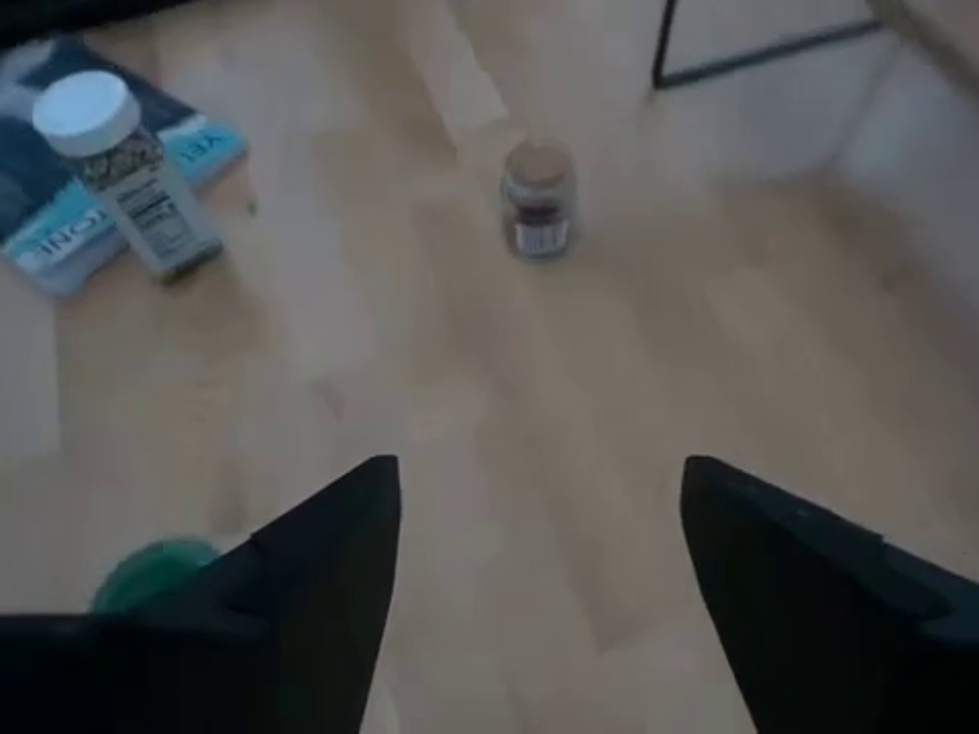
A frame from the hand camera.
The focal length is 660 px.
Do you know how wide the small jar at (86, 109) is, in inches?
About 1.6 inches
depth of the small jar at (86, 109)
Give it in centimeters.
About 30.3 centimeters
